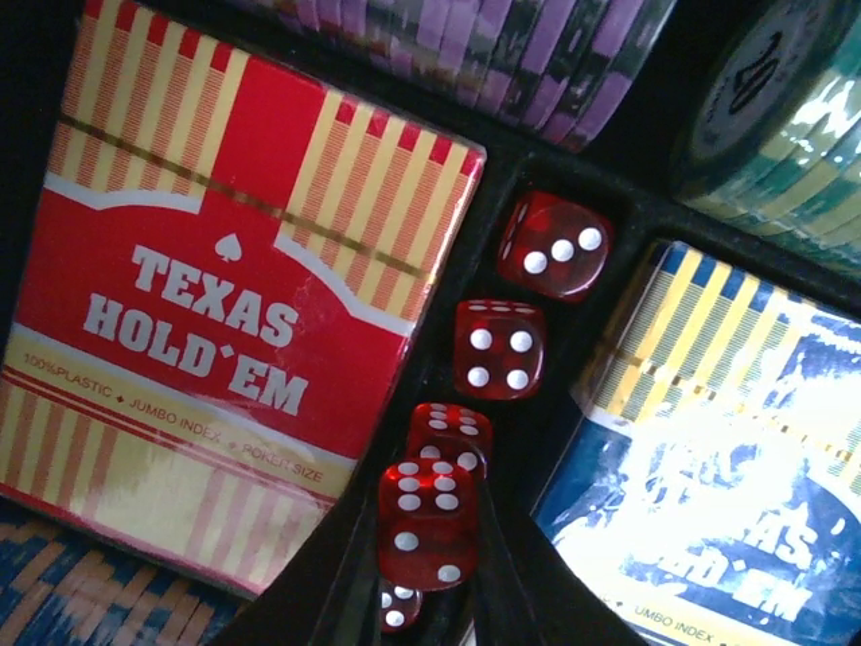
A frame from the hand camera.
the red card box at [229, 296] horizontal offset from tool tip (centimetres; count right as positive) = -3.3
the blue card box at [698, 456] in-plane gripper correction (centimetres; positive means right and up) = (+4.6, +1.4)
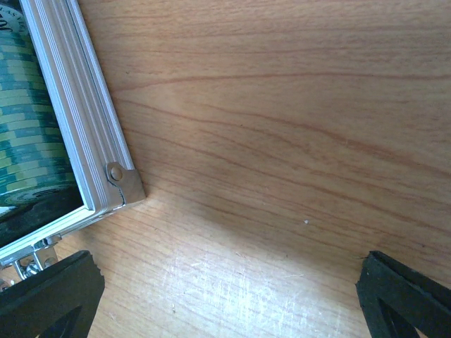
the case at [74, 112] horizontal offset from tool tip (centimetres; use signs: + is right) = -6.2
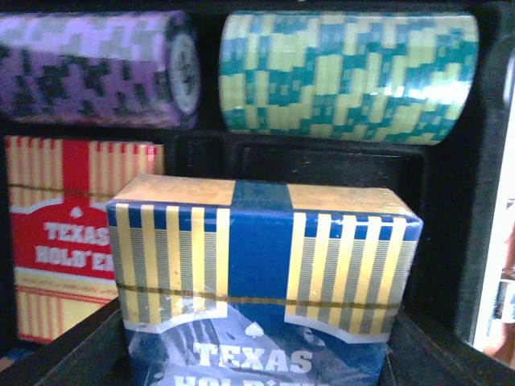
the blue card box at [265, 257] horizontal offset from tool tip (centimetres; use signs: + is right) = +0.2
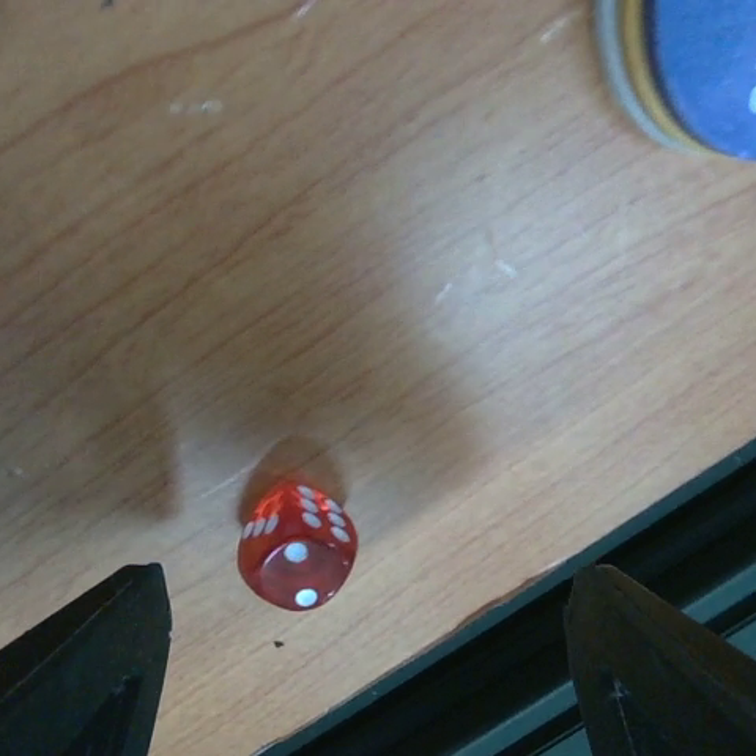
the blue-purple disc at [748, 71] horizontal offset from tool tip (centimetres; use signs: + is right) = +5.5
